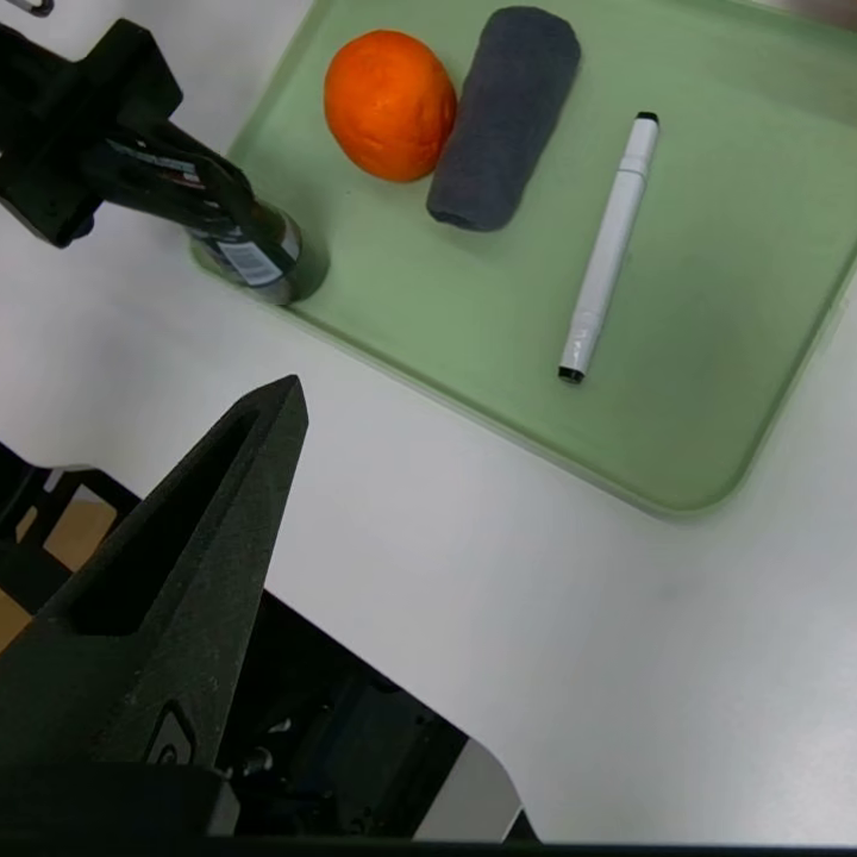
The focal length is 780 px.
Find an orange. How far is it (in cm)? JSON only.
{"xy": [389, 93], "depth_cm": 39.8}
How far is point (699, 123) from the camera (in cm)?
42.0
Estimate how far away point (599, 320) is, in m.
0.40
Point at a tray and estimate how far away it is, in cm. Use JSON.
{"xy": [792, 99], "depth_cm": 40.8}
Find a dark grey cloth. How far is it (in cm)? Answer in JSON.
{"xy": [527, 57], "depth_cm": 40.4}
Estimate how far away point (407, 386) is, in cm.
43.5
